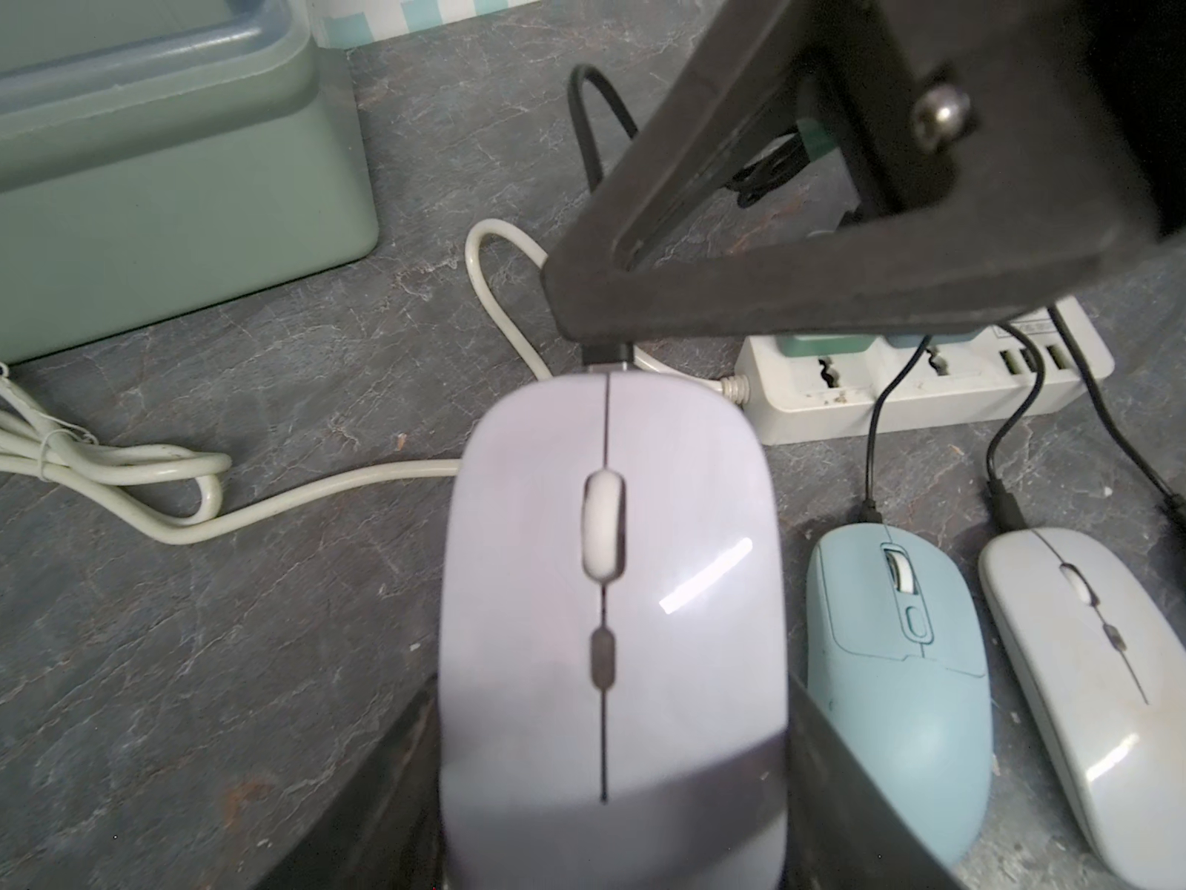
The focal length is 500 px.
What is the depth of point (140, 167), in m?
0.193
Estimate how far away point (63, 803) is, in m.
0.182
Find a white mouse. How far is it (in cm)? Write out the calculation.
Position in the image: (614, 709)
Endpoints: (441, 629), (784, 630)
Size in the image = √((784 - 441)² + (630 - 629)²) = 343 px
Actual size ≈ 5.4 cm
Depth = focal length · actual size / size in the image = 500 · 5.4 / 343 = 7.9 cm
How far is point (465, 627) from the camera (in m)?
0.079
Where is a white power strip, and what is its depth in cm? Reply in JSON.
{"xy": [812, 397], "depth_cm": 21.5}
